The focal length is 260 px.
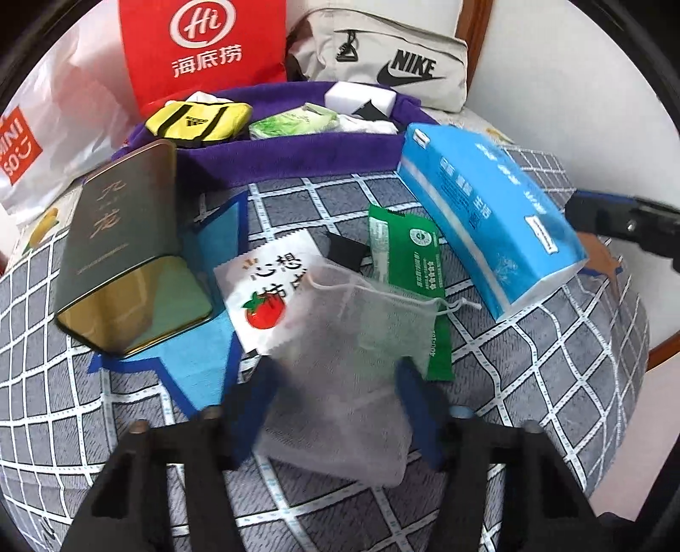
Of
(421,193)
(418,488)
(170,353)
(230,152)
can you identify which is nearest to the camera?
(418,488)

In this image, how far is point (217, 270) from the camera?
0.147m

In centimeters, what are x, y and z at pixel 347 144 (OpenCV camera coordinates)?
(0.9, -12.0, 18.3)

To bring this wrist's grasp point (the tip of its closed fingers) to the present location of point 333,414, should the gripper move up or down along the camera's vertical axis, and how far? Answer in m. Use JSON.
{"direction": "down", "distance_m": 0.021}

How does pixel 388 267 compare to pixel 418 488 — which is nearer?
pixel 418 488

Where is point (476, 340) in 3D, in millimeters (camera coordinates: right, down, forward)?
(84, 27, 138)

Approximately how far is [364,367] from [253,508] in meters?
0.090

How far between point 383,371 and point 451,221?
0.382 ft

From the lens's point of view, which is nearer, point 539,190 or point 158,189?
point 158,189

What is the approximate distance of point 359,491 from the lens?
95mm

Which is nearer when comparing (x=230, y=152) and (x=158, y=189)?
(x=158, y=189)

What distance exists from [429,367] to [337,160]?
170mm

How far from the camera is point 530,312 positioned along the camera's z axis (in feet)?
0.502

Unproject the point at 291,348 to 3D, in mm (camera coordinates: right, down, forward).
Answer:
(-22, 27, 129)

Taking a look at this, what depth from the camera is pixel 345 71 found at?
0.280 m

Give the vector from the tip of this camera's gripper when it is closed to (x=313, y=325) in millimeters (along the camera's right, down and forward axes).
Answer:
(-11, -19, 5)

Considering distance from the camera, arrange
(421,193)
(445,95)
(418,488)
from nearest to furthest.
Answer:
(418,488), (421,193), (445,95)

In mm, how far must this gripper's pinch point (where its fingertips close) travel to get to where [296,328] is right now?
27

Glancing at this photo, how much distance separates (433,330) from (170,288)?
0.451 ft

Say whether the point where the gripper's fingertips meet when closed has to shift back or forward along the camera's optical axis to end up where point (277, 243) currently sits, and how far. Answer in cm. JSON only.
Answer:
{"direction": "forward", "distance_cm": 3.0}

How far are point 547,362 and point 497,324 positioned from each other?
0.178 feet

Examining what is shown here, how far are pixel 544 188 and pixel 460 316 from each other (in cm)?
30.3

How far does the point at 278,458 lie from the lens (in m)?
0.100

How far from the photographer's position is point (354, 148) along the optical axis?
7.41 inches

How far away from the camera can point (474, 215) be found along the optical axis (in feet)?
0.467

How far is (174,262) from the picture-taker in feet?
0.294

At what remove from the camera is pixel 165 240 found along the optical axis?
0.286 ft
